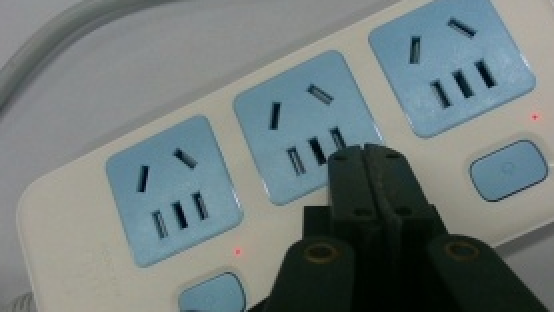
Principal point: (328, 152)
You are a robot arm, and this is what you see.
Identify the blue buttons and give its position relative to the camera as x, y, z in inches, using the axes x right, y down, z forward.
(1.7, 0.2, 4.2)
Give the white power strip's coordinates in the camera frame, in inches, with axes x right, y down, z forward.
(0.0, 0.1, 4.5)
